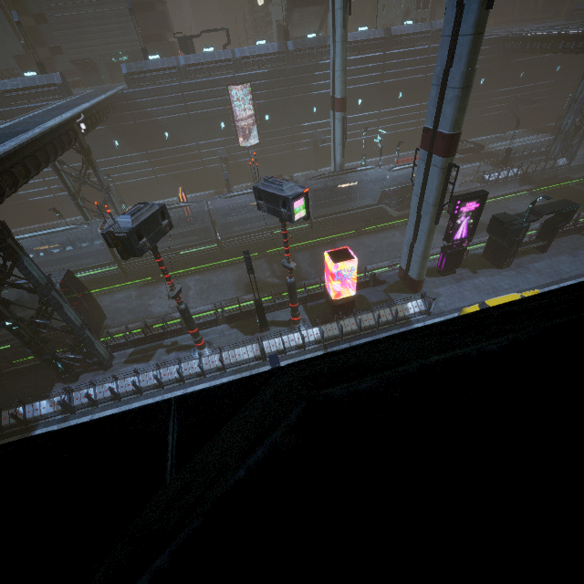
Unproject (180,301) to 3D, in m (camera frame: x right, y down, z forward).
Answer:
(-6.05, 0.52, 15.80)

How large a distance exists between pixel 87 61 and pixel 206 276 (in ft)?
114

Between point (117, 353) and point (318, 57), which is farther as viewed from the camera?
point (318, 57)

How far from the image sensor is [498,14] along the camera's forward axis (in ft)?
184

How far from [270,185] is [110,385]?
1415 cm

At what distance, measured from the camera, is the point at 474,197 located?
17.9m

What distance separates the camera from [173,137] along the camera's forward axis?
114ft

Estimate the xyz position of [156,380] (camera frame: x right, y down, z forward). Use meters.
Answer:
(-7.51, 4.93, 16.19)

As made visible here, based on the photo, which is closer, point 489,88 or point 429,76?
point 429,76

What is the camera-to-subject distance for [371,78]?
3588cm

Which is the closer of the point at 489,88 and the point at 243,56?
the point at 243,56

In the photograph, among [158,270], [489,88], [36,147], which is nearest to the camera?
[36,147]

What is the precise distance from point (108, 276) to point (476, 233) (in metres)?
33.2

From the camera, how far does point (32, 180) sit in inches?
1330

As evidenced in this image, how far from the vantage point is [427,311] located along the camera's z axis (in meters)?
18.7

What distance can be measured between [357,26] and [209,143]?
49076 mm

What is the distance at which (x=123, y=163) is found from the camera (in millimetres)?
35062

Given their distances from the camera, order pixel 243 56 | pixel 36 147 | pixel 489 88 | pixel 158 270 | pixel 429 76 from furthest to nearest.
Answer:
pixel 489 88 > pixel 429 76 > pixel 243 56 > pixel 158 270 > pixel 36 147

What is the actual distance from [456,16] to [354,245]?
57.0 feet

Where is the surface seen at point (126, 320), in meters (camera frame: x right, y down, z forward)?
(-13.12, 2.28, 23.12)

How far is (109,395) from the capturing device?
53.9ft

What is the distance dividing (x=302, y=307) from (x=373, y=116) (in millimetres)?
32023

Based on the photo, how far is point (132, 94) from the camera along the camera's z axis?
31.2 metres
